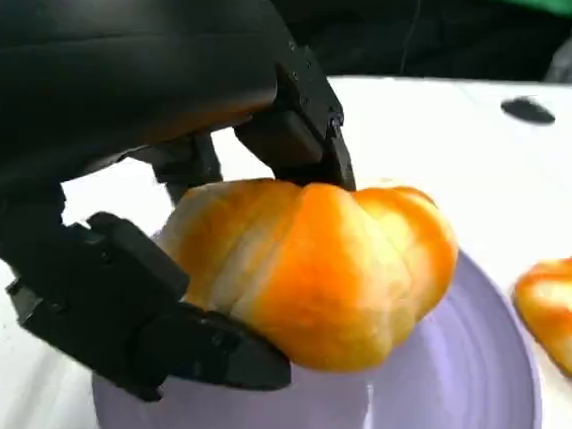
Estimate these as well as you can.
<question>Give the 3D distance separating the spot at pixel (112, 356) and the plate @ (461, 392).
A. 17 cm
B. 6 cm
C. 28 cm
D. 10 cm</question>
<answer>A.</answer>
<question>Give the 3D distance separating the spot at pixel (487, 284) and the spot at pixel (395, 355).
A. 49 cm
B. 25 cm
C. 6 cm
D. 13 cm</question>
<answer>C.</answer>
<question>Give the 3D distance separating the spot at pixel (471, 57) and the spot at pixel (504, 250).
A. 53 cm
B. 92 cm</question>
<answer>A.</answer>
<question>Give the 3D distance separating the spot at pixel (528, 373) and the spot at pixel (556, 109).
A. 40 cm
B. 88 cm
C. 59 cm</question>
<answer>A.</answer>
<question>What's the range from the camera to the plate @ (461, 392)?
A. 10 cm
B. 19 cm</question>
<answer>B.</answer>
